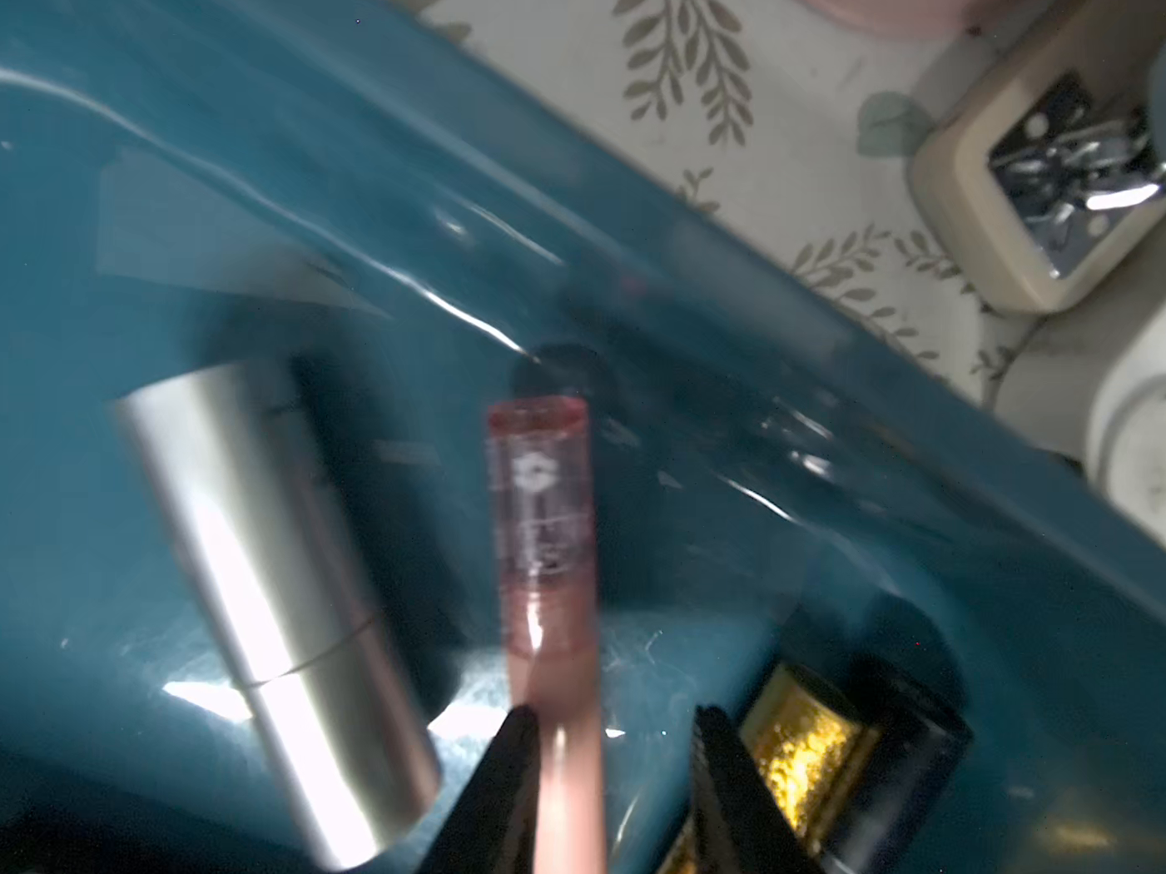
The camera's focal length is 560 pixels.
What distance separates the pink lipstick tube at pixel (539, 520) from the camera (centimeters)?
8.7 cm from the camera.
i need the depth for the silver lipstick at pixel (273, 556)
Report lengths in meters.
Around 0.083 m.
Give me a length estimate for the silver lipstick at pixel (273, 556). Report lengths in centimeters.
Maybe 7.7 cm.
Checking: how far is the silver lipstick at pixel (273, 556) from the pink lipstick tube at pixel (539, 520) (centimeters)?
Looks like 3.9 cm.
